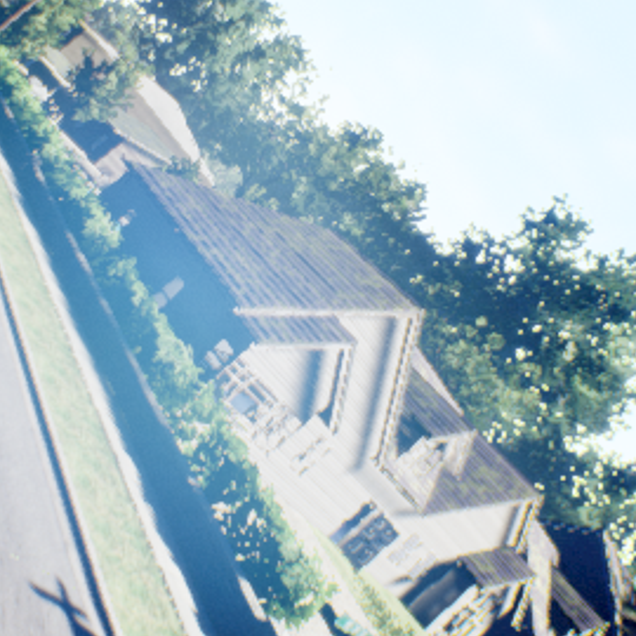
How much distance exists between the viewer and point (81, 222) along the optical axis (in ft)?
82.2

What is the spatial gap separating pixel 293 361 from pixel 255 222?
6.83 meters

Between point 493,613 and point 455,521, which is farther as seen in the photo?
point 493,613

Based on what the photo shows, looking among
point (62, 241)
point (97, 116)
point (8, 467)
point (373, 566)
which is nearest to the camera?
point (8, 467)

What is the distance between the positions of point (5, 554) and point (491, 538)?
31247 mm

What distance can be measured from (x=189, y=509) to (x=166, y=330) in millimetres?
5900

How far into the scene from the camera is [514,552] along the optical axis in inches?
1500

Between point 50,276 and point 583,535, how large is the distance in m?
47.3

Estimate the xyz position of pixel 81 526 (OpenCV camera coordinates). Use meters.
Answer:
(-3.45, 2.91, 11.10)

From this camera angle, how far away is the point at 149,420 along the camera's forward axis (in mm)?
16575

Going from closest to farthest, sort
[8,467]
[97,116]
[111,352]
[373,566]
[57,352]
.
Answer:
1. [8,467]
2. [57,352]
3. [111,352]
4. [373,566]
5. [97,116]

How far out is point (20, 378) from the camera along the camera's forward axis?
43.3 feet

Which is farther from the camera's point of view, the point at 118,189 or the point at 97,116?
the point at 97,116

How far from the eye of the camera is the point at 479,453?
123 ft

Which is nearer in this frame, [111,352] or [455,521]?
[111,352]

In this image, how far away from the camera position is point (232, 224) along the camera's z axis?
86.7 feet

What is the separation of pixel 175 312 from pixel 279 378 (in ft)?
12.2

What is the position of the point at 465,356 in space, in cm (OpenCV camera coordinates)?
(1294, 295, 7128)

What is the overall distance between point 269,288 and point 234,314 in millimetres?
1701

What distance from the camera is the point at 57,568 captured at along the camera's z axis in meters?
9.93

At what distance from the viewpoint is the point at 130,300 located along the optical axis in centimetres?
2024

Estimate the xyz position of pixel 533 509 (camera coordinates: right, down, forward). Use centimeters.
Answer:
(948, 830, 3690)

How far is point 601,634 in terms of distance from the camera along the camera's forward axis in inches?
2097
